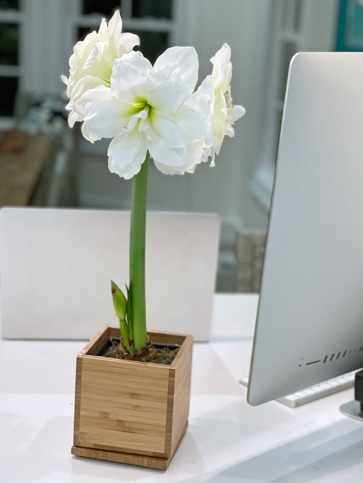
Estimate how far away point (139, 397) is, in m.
0.73
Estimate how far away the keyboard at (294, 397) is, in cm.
96.9
